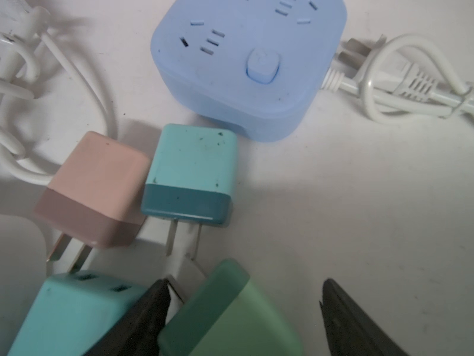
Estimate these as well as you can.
Needed: the hand-frame displacement taking the fingertips to the blue socket seen at (248, 61). (Unit: millimeters) Answer in a sentence.
Shift 3 mm to the right, 90 mm up and 56 mm forward.
side-to-side offset of the green plug seen at (230, 314) from fingertips
(Unit: millimeters) Tell me briefly.
About 5 mm to the left, I think.
What move in the plane at right angles to the fingers makes the tool tip face the pink plug seen at (94, 184) head-on, in millimeters? Answer in a sentence.
71 mm to the left and 41 mm up should do it.
Is the teal plug seen at (191, 172) at a distance of less than 94 mm from the tips of the gripper fingers?
yes
